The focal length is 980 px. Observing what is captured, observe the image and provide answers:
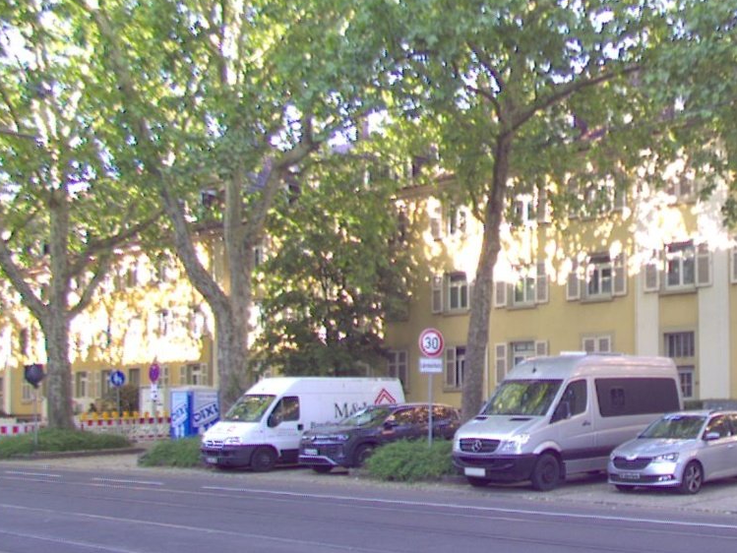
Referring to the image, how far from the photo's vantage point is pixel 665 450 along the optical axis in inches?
652

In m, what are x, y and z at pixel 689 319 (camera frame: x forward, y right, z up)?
(30.55, 10.30, -1.26)

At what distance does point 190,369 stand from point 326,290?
447 inches

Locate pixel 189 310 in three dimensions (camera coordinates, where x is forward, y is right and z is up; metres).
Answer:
(53.22, -8.81, -1.81)

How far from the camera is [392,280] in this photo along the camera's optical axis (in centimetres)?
3815

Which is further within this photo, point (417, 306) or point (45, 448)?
point (417, 306)

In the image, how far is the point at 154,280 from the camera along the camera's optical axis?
5593 centimetres

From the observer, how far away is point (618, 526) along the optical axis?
11520 mm

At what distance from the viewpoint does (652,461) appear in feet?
53.6

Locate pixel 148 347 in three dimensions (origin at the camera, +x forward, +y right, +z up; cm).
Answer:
(5608, -1146, -385)

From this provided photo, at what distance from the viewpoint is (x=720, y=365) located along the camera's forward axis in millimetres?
29430

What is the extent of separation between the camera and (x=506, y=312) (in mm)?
36868

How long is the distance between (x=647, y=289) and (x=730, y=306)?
310 centimetres

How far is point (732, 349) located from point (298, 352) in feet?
54.6

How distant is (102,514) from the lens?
1521 centimetres

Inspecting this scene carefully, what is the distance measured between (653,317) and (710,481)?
601 inches

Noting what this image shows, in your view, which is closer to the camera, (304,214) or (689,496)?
(689,496)

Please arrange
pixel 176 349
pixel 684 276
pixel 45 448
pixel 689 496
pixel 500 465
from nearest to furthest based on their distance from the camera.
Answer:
pixel 689 496, pixel 500 465, pixel 684 276, pixel 45 448, pixel 176 349

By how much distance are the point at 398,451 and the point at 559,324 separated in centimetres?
1485

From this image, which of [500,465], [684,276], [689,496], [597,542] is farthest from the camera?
[684,276]

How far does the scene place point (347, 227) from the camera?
38.5 metres

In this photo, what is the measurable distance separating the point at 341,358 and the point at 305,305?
272cm

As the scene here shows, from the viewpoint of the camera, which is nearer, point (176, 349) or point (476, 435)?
point (476, 435)
